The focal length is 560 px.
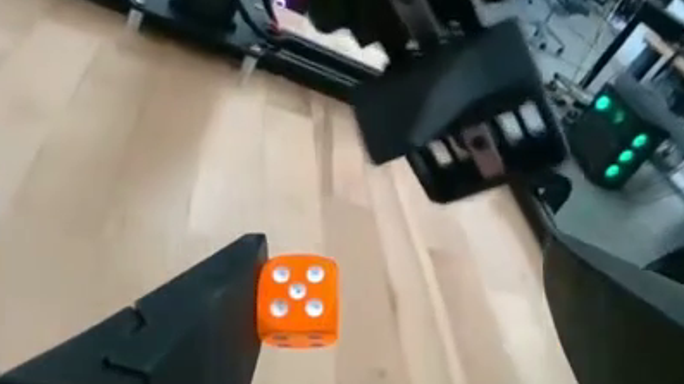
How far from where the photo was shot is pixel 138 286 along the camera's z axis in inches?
11.76

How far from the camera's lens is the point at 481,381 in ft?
1.197

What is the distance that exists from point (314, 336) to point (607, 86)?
147.60 inches

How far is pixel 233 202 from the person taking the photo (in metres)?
0.384

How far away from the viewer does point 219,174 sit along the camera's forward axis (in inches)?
15.65

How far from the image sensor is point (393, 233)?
1.459 feet

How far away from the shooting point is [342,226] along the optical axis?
0.421 metres

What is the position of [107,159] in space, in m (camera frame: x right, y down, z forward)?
(-0.147, -0.021, 0.357)

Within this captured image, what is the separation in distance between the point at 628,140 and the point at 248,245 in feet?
11.474

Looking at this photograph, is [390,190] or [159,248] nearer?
[159,248]

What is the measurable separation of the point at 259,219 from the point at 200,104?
127mm

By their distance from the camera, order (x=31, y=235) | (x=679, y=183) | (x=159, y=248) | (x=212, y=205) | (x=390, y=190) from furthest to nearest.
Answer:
1. (x=679, y=183)
2. (x=390, y=190)
3. (x=212, y=205)
4. (x=159, y=248)
5. (x=31, y=235)

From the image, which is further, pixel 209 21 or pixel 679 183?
pixel 679 183

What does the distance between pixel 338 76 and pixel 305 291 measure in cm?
49.8

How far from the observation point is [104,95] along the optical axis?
1.318ft

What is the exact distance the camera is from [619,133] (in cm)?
322.2

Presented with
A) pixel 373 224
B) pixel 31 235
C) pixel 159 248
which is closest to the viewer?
pixel 31 235

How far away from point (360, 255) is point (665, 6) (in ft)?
13.277

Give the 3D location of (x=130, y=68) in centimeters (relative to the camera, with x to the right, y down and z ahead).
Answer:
(-16.7, -9.8, 44.2)

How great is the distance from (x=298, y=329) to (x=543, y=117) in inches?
5.16

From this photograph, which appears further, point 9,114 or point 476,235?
point 476,235

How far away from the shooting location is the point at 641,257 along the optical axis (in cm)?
281.0

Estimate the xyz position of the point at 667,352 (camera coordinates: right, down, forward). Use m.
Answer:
(0.042, 0.021, 0.071)
